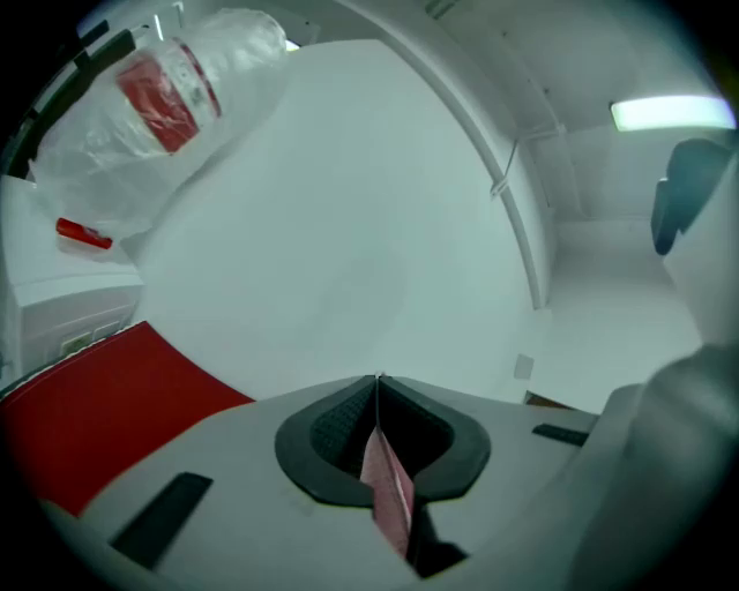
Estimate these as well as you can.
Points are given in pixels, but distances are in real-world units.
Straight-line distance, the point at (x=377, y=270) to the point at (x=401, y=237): 128 millimeters.
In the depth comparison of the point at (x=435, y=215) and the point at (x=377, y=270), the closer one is the point at (x=377, y=270).
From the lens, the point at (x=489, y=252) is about 745 millimeters away.
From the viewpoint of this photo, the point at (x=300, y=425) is 53 millimeters away.
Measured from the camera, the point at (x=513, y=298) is 960 millimeters away.
